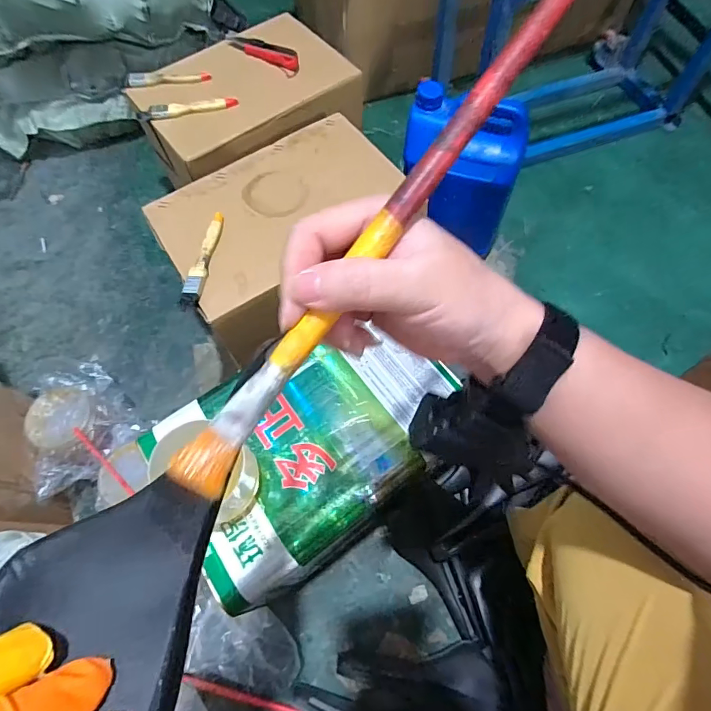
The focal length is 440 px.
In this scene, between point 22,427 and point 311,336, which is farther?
point 22,427

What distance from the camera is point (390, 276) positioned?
182mm

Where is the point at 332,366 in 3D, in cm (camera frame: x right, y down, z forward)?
(-2.8, 1.4, 52.9)

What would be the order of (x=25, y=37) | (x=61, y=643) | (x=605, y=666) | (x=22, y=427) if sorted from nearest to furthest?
1. (x=61, y=643)
2. (x=605, y=666)
3. (x=22, y=427)
4. (x=25, y=37)

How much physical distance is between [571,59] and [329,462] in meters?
1.20

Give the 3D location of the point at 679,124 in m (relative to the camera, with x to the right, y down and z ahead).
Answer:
(0.706, -0.504, 0.948)

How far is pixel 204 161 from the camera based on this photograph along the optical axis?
27.33 inches

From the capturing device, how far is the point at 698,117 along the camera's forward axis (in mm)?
941

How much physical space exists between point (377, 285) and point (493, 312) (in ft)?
0.20

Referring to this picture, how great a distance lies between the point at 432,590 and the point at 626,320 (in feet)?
1.95

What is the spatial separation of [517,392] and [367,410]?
0.997 feet

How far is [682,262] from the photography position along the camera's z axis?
846 mm

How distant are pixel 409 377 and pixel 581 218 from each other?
0.64m

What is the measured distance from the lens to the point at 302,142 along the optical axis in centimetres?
67.7

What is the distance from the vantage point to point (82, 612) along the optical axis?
15.3cm

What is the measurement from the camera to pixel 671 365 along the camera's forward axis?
0.73m

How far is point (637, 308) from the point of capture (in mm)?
805

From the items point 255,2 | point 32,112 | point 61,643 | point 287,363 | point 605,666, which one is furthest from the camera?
point 255,2

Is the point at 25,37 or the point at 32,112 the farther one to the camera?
the point at 32,112

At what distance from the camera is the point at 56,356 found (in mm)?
805

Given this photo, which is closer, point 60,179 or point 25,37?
point 25,37

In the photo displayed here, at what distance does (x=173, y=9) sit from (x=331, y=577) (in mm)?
1075

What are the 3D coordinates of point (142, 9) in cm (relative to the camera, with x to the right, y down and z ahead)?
(-40.2, -65.3, 82.1)
